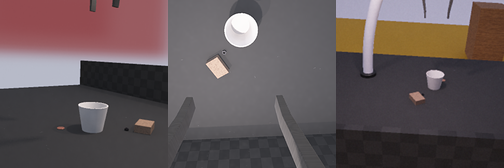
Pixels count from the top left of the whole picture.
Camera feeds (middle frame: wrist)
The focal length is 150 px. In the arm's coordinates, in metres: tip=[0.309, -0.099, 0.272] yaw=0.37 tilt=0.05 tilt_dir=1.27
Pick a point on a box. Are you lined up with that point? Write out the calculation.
Box: at (217, 66)
Spot straight below the gripper: (234, 28)
Error right in the picture: about -0.065 m
Error up in the picture: about -0.126 m
Picture right, in the arm's axes = (cos(yaw), sin(yaw)) = (cos(0.37), sin(0.37)) = (0.932, 0.362)
Picture up, in the arm's axes = (-sin(yaw), cos(yaw)) = (-0.362, 0.932)
Move = error right * picture right + error up * picture up = -0.065 * (0.932, 0.362) + (-0.126) * (-0.362, 0.932) = (-0.015, -0.141) m
Target = tip + move = (0.309, -0.099) + (-0.015, -0.141) = (0.294, -0.240) m
Distance to move = sqrt((-0.015)^2 + (-0.141)^2) = 0.142 m
Lined up (within 0.02 m)? 0.142 >= 0.02, so no
